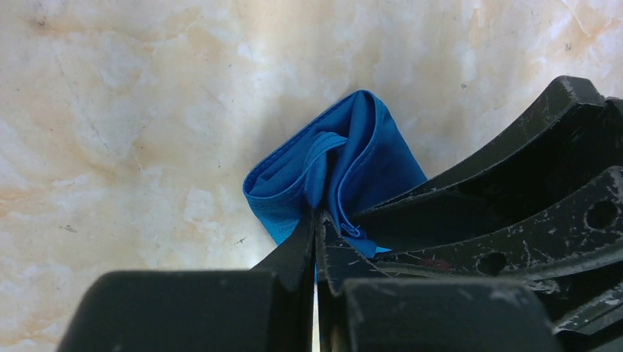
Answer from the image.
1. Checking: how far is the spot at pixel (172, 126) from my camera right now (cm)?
14.5 cm.
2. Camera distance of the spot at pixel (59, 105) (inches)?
5.1 in.
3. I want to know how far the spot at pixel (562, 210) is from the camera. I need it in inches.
3.5 in.
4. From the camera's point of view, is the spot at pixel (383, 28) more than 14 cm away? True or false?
True.
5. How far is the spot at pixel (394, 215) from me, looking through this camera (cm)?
15.3 cm.
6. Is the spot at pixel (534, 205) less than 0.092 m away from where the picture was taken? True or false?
False.
